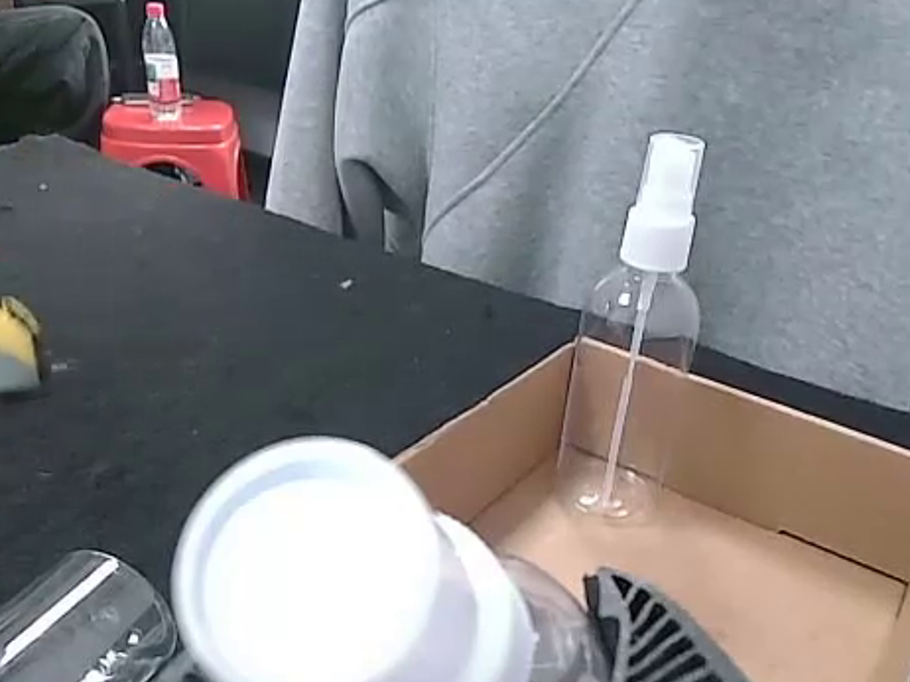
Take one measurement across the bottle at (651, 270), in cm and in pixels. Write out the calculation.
Physical span: about 13.9 cm
Endpoints: (596, 513), (683, 136)
Span in the image = sqrt((683 - 596)^2 + (513 - 136)^2) = 387 px
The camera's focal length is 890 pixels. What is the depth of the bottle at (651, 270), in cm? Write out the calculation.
Distance from the camera = focal length * physical span / span in the image = 890 * 13.9 / 387 = 32.0 cm
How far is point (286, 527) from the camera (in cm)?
7.6
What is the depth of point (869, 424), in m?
0.412
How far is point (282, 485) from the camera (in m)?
0.077
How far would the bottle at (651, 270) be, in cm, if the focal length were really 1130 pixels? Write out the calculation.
Distance from the camera = focal length * physical span / span in the image = 1130 * 13.9 / 387 = 40.6 cm
